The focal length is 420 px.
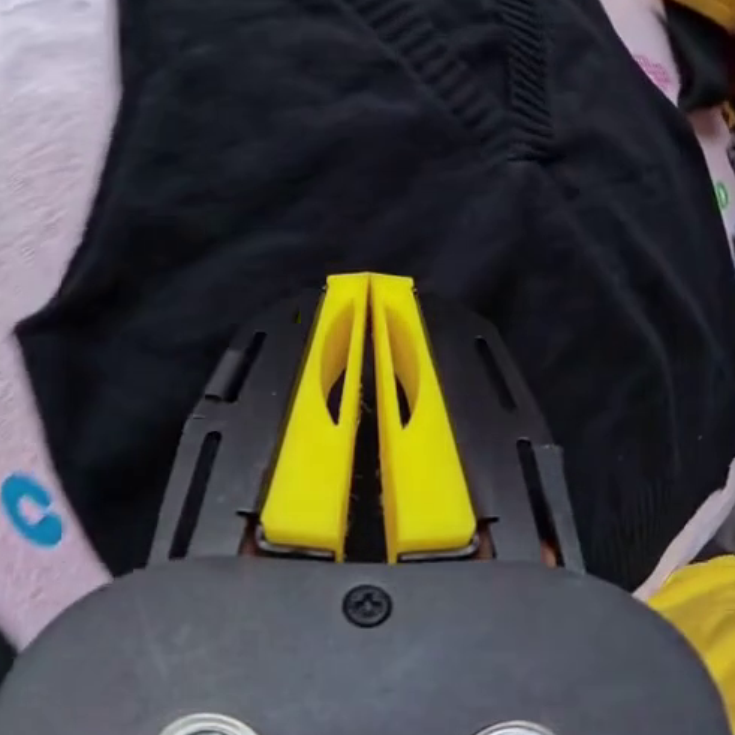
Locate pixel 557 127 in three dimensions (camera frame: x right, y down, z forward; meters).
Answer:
(0.140, -0.166, 0.252)

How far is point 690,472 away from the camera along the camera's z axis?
0.345 metres

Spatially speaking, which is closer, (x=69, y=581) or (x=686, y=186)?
(x=69, y=581)

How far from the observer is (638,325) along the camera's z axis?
0.935 feet

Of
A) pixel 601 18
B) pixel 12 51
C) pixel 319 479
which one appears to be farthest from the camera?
pixel 601 18

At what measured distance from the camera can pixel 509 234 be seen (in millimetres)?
240

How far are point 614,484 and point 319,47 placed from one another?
36.6 centimetres

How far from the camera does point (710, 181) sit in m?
0.343

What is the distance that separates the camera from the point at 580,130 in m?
0.260

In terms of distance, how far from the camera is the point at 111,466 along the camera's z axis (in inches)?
7.08

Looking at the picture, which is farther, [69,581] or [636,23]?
[636,23]

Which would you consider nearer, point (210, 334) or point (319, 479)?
point (319, 479)

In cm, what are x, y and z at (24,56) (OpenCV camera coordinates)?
(-18.8, -15.8, 13.7)

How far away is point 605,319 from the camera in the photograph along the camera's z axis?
273mm

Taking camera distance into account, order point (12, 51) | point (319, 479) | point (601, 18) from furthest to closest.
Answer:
point (601, 18)
point (12, 51)
point (319, 479)

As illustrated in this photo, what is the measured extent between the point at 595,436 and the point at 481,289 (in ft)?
0.487

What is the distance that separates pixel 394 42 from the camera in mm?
201

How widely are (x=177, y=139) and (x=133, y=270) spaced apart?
0.220ft

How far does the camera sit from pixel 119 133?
16.1 centimetres

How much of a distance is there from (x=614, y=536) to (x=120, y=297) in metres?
0.381

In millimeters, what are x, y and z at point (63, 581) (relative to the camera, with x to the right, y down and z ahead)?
(-159, 123, 179)

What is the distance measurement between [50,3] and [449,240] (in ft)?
0.914

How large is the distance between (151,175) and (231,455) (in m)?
0.160
